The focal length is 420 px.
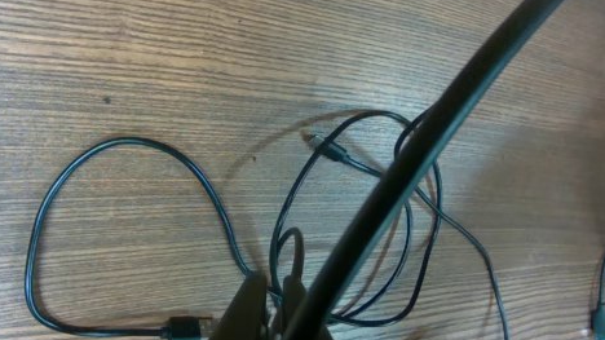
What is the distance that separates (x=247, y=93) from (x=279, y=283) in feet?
0.375

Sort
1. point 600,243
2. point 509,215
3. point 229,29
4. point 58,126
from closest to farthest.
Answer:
point 58,126, point 229,29, point 509,215, point 600,243

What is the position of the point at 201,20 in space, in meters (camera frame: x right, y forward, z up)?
(-0.050, 0.199, 0.073)

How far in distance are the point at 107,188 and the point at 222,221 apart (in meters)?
0.062

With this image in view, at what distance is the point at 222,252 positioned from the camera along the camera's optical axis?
23.1cm

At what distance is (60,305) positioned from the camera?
7.72 inches

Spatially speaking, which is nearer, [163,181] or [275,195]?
[163,181]

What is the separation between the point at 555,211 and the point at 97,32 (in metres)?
0.379

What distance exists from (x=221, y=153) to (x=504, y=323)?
0.299m

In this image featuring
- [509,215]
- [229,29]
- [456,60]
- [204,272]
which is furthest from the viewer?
[509,215]

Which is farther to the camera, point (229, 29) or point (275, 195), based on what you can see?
point (275, 195)

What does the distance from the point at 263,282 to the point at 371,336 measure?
238 mm

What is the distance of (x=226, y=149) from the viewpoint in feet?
0.721

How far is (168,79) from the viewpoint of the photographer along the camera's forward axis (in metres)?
0.198

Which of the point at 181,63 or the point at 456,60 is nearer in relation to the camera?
the point at 181,63

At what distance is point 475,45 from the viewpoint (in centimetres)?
29.0

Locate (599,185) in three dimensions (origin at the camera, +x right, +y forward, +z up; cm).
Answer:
(27.2, 40.0, -1.4)

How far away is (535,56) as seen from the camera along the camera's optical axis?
1.054 ft

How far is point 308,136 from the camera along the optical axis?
0.242m

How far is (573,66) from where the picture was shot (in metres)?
0.346

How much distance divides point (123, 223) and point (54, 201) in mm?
32

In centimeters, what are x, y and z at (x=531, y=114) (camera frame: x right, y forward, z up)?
(17.8, 33.3, 4.4)

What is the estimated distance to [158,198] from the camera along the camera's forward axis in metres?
0.208
